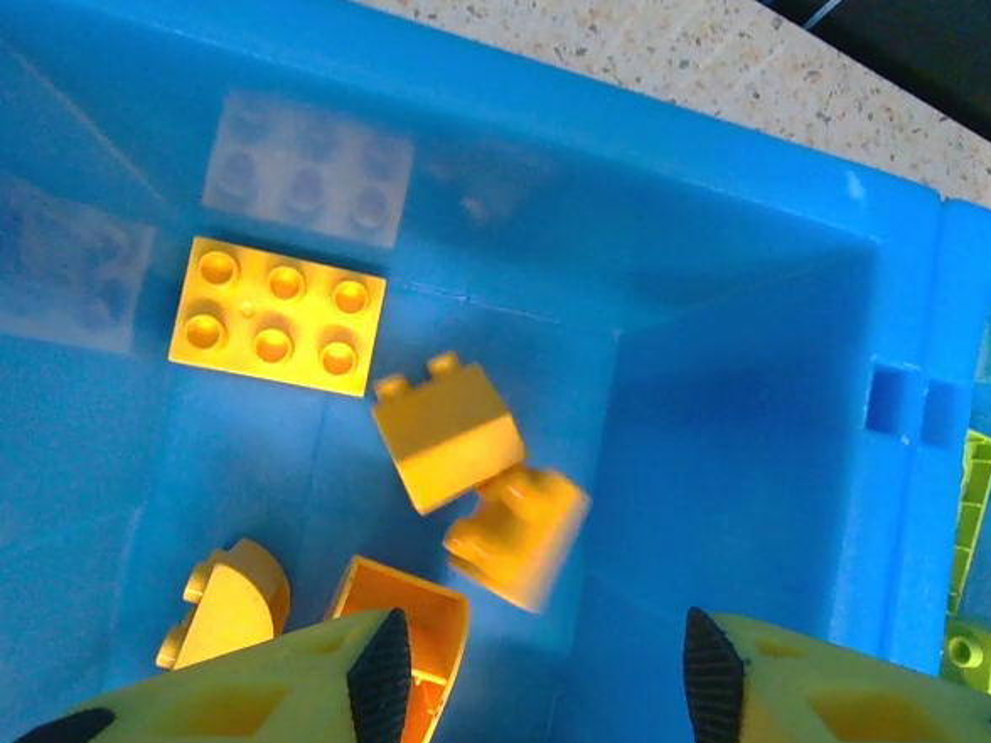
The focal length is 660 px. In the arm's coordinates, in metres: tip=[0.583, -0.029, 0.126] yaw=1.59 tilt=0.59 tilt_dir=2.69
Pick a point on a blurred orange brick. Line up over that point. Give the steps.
Blurred orange brick: pixel (514, 536)
Where the gripper would land: (471, 562)
Gap right in the picture ≈ 0.010 m
Gap up in the picture ≈ 0.006 m
Picture right, in the arm's axes = (cos(yaw), sin(yaw)) = (cos(1.59), sin(1.59)) = (-0.019, 1.000)
Picture up, in the arm's axes = (-sin(yaw), cos(yaw)) = (-1.000, -0.019)
Move = gap right * picture right + gap up * picture up = 0.010 * (-0.019, 1.000) + 0.006 * (-1.000, -0.019) = (-0.006, 0.010) m
Target = tip + move = (0.583, -0.029) + (-0.006, 0.010) = (0.577, -0.019) m
Distance to move = sqrt((-0.006)^2 + 0.010^2) = 0.012 m
Lined up before the move (within 0.02 m)? 0.012 < 0.02, so yes
